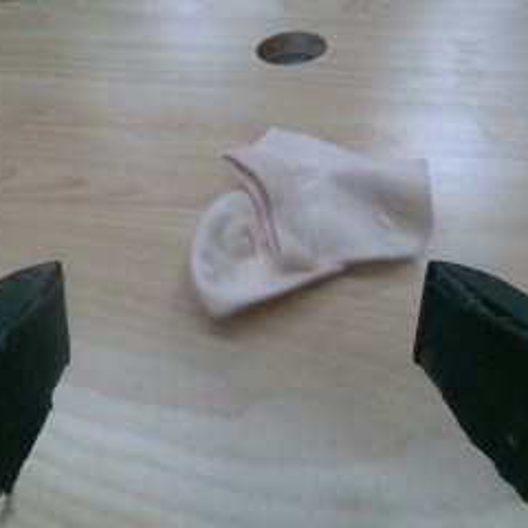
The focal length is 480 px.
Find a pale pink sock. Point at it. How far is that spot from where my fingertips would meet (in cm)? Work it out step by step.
Where the fingertips would meet: at (241, 291), depth ≈ 11.2 cm
Pale pink sock: at (322, 210), depth ≈ 22.2 cm
Forward = object depth - fingertip depth = 22.2 - 11.2 = 11.0 cm
Right of the fingertips ≈ 4.6 cm
Down from the fingertips ≈ -3.1 cm
Distance = √(forward² + right² + down²) = √(11.0² + 4.6² + (-3.1)²) = 12.3 cm
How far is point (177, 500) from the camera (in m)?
0.156
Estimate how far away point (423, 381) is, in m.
0.170
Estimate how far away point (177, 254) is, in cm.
22.7
